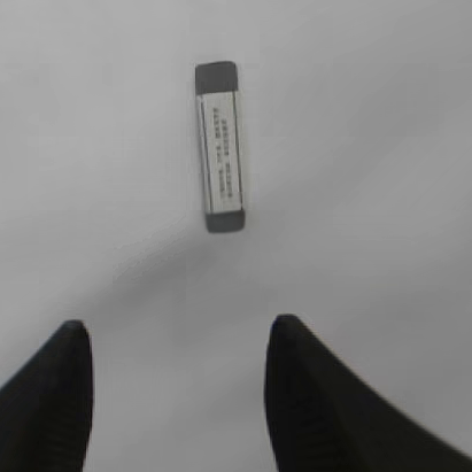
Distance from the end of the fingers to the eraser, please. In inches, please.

Distance is 4.1 inches.

